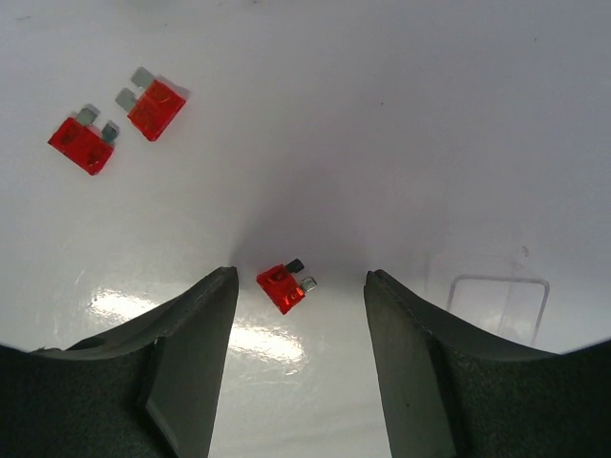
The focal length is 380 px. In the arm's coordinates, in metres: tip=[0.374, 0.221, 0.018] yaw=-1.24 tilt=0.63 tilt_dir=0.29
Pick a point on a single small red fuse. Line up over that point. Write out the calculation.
Single small red fuse: at (284, 286)
Where the gripper would land: (294, 275)
Gap right in the picture ≈ -0.004 m
Gap up in the picture ≈ -0.005 m
Picture right, in the arm's axes = (cos(yaw), sin(yaw)) = (cos(-1.24), sin(-1.24)) = (0.325, -0.946)
Picture up, in the arm's axes = (-sin(yaw), cos(yaw)) = (0.946, 0.325)
Move = gap right × picture right + gap up × picture up = -0.004 × (0.325, -0.946) + (-0.005) × (0.946, 0.325) = (-0.006, 0.002) m
Goal = tip + move = (0.374, 0.221) + (-0.006, 0.002) = (0.368, 0.223) m
Distance to move = √((-0.006)² + 0.002²) = 0.006 m
Lined up to begin with (within 0.02 m)? 0.006 < 0.02, so yes
